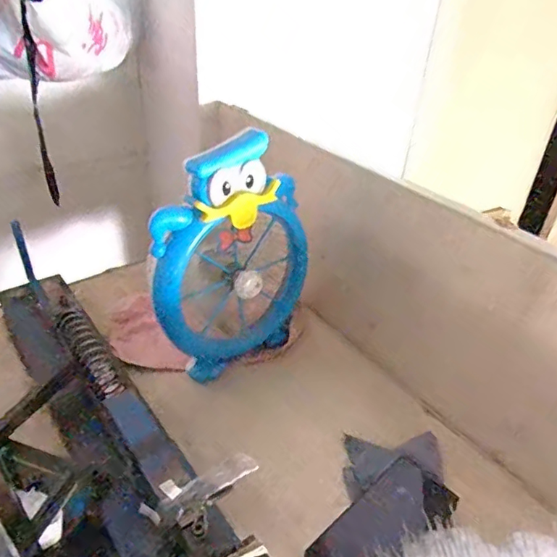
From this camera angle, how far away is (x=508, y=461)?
0.583 m

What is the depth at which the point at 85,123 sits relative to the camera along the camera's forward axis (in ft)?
3.667

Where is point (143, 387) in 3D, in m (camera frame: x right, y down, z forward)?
(-0.184, 0.149, 0.695)

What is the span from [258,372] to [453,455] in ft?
0.910

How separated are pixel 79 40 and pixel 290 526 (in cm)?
74.7

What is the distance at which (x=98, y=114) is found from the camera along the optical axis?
1.126m

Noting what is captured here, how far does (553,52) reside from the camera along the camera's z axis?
1914 mm

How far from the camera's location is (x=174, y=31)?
3.660 feet

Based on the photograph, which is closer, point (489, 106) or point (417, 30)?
point (417, 30)

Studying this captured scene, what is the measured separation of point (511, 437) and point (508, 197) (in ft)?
6.227

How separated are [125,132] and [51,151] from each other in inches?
7.03

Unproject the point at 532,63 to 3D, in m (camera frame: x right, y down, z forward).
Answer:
(0.899, -0.760, 1.923)

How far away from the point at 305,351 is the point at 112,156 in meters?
0.771

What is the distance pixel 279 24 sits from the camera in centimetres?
104.9

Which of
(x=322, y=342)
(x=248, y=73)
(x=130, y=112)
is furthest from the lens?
(x=130, y=112)

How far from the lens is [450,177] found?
2117mm

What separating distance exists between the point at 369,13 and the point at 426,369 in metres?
0.930

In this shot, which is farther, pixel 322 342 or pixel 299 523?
pixel 322 342

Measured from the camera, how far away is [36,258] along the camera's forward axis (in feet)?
4.403

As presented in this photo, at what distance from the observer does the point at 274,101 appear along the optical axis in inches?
45.51

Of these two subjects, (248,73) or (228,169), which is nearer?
(228,169)

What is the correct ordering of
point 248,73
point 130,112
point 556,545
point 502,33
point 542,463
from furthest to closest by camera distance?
point 502,33, point 130,112, point 248,73, point 542,463, point 556,545

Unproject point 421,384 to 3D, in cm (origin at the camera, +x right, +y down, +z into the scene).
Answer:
(18.6, 13.9, 68.0)
